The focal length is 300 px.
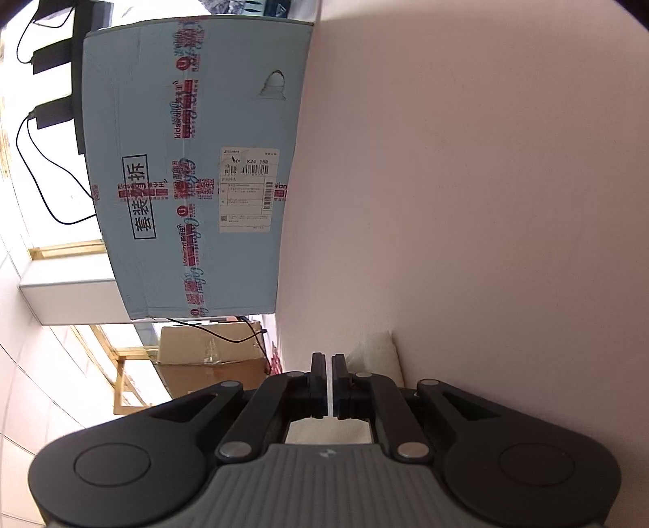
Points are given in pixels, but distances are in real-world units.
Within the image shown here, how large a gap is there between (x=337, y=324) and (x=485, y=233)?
0.163 metres

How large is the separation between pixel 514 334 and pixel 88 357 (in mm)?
3518

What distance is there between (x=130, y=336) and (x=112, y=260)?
319.3cm

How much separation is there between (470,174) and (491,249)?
2.9cm

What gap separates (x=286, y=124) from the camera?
0.332m

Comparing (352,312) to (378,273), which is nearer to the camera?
(378,273)

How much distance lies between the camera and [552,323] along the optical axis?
0.225ft

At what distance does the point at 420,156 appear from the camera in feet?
0.409

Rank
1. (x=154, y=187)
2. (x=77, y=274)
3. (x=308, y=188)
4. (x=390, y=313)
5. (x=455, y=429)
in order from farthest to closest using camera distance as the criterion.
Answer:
(x=77, y=274) > (x=154, y=187) > (x=308, y=188) > (x=390, y=313) > (x=455, y=429)

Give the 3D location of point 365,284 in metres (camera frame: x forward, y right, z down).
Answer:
(0.190, 0.025, -0.002)

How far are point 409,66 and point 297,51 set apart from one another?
23.0cm

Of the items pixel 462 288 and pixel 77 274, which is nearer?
pixel 462 288

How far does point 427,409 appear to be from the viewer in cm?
7.9

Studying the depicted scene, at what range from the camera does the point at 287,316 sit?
1.456 ft

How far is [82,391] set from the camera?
2.228 meters

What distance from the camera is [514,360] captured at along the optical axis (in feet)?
0.271

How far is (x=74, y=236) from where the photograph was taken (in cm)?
206.5

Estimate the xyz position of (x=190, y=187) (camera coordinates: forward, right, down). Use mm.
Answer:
(356, -177, -133)

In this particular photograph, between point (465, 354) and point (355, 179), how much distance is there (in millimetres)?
136

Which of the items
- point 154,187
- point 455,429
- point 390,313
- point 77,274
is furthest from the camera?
point 77,274

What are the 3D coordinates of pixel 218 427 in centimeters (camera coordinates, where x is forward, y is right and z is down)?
(7.1, -2.8, 3.7)

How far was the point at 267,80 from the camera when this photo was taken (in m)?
0.286

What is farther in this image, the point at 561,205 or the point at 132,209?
the point at 132,209
